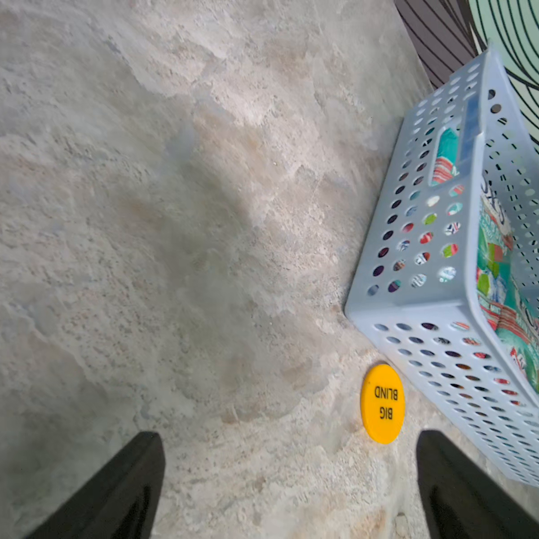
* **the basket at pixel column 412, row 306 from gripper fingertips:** 10 cm
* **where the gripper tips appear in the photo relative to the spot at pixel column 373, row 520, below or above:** above
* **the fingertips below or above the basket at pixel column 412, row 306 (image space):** below
